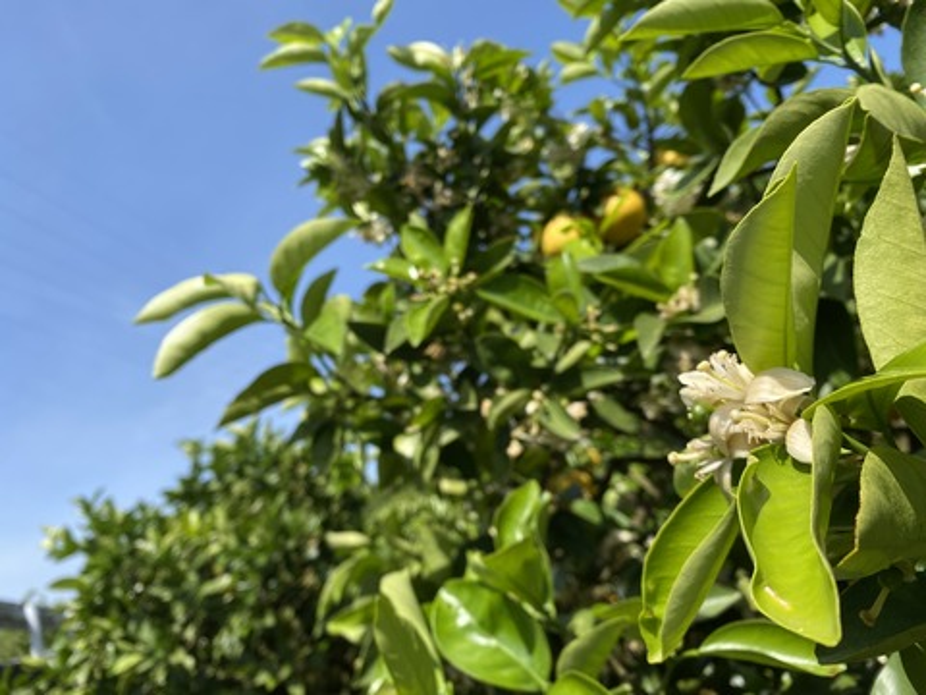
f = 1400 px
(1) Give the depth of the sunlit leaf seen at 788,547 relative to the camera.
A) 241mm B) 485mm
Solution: B) 485mm
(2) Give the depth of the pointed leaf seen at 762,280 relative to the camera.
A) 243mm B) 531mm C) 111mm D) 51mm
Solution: B) 531mm
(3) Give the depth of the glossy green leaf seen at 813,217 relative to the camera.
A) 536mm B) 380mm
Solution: A) 536mm
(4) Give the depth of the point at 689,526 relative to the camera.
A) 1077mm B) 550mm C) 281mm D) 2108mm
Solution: B) 550mm
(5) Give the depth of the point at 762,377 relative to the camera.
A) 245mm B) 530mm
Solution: B) 530mm
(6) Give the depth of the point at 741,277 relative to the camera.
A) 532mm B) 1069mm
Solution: A) 532mm
